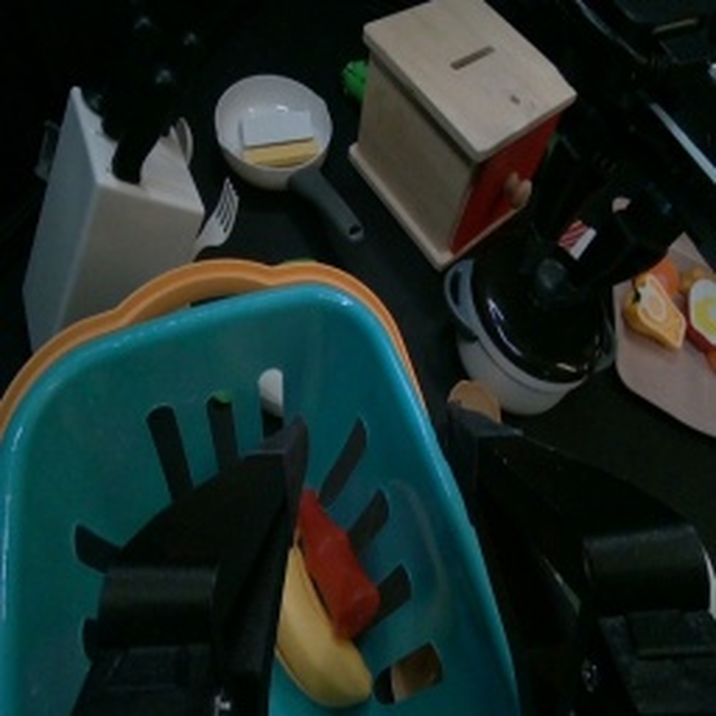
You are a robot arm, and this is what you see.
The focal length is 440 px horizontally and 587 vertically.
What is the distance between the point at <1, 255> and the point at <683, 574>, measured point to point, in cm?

46.3 centimetres

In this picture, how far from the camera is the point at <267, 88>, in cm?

49.0 centimetres

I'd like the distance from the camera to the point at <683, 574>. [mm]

70 millimetres

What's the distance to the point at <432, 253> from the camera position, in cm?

45.3 centimetres

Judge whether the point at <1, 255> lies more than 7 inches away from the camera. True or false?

true

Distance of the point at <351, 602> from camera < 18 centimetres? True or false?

false

